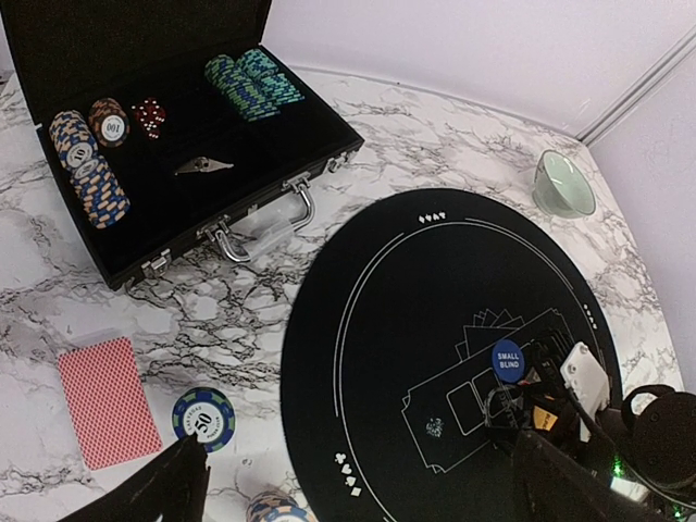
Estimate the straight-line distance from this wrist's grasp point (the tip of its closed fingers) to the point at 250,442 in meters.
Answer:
0.20

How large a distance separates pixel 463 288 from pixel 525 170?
301 millimetres

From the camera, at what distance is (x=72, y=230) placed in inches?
10.51

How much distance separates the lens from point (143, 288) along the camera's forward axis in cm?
27.5

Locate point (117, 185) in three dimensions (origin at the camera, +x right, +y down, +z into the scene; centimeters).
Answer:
(-21.1, -7.4, 27.5)

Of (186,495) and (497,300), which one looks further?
(497,300)

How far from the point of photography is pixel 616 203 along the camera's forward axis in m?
0.67

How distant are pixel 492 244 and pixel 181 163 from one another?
37.1cm

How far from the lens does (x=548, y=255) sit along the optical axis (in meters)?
0.48

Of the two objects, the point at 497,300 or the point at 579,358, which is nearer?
the point at 579,358

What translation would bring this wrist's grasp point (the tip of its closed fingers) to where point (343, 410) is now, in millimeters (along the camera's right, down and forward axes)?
(-11, 65, 199)

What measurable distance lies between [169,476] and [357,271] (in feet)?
0.95

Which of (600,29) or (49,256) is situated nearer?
(49,256)

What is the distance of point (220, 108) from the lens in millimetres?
358

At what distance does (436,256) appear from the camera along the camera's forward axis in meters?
0.40

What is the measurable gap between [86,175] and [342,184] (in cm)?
26.4

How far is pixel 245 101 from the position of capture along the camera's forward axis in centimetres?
35.1

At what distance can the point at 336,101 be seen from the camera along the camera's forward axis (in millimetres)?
457

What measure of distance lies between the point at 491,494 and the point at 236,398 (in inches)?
10.22

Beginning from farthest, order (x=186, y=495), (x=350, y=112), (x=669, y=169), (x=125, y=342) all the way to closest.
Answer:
(x=669, y=169), (x=350, y=112), (x=125, y=342), (x=186, y=495)

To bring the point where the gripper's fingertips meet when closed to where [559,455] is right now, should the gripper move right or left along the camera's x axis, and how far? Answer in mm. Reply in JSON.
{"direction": "right", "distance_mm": 49}

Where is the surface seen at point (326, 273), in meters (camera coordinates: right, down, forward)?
(-0.026, 0.005, 0.341)

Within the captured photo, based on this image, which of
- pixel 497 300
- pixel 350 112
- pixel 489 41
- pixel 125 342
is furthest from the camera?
pixel 489 41

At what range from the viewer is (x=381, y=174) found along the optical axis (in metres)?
0.42

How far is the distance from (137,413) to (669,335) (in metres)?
0.87

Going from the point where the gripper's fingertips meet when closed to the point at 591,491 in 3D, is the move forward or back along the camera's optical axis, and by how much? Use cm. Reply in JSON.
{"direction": "back", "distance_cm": 3.6}

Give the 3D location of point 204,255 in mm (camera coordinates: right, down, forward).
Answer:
(-133, -12, 308)
